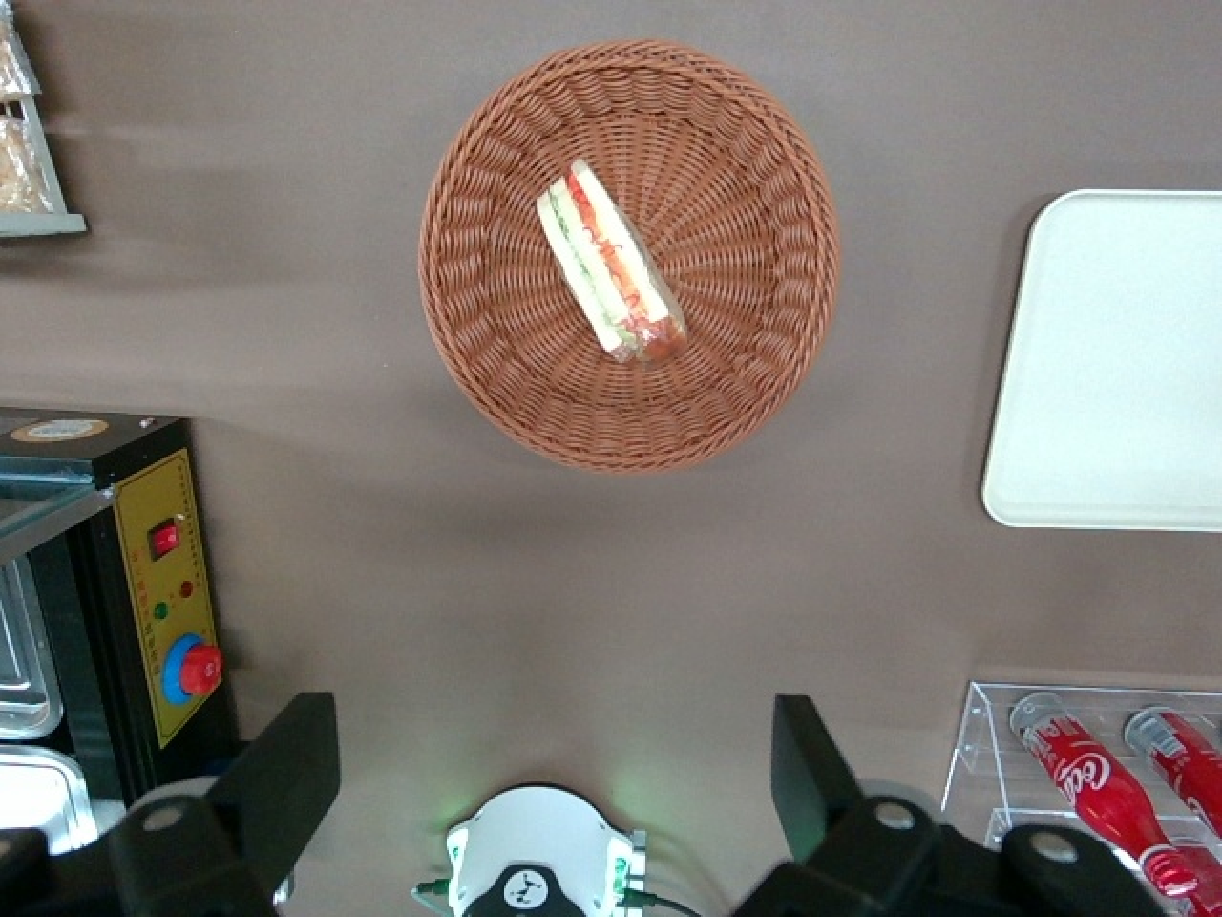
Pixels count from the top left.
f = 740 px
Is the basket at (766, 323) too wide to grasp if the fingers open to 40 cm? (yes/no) no
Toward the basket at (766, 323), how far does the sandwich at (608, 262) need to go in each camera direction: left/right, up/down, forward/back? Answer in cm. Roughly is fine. right 12 cm / down 2 cm / forward 8 cm
